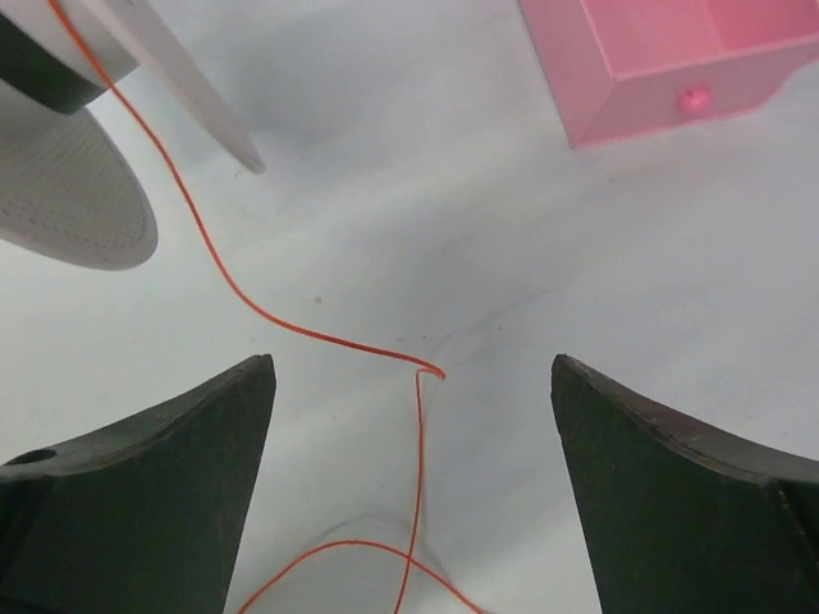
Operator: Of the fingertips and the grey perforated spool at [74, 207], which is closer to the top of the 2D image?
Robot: The grey perforated spool at [74, 207] is closer to the top edge than the fingertips.
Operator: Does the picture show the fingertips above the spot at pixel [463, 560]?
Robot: Yes.
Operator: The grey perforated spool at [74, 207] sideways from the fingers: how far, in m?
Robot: 0.119 metres to the left to line up with the grey perforated spool at [74, 207].
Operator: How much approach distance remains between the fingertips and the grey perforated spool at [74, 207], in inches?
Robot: 2.3 inches.
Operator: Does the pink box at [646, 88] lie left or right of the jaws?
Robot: I'm going with right.
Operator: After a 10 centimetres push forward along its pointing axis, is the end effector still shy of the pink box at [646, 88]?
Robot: Yes.
